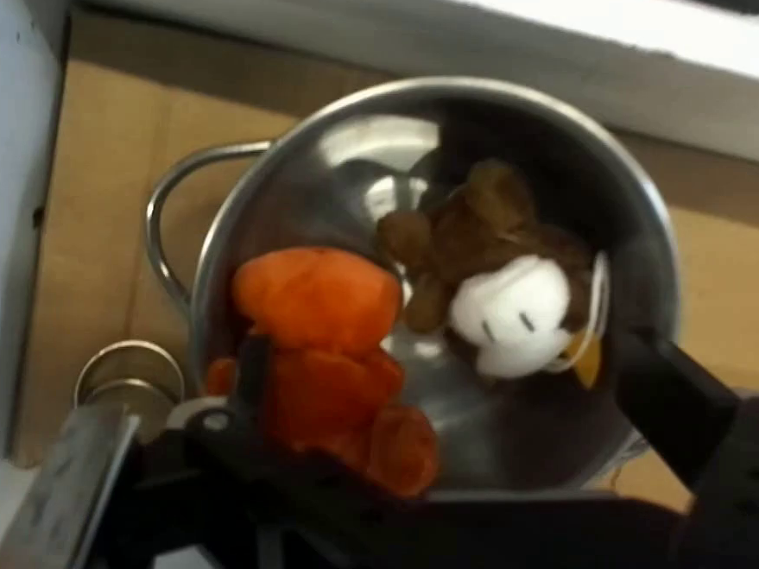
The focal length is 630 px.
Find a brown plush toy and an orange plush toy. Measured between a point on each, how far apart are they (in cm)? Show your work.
Brown plush toy: pixel (459, 241), depth ≈ 18.2 cm
Orange plush toy: pixel (317, 297), depth ≈ 16.0 cm
Gap across the image ≈ 4.3 cm
Depth gap = 18.2 - 16.0 = 2.2 cm
Straight-line distance = √(gap across the image² + depth gap²) = √(4.3² + 2.2²) = 4.8 cm
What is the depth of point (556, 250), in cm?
17.9
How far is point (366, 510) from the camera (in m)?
0.085
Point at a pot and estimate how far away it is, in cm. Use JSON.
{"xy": [378, 154], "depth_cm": 18.3}
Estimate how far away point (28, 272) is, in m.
0.198
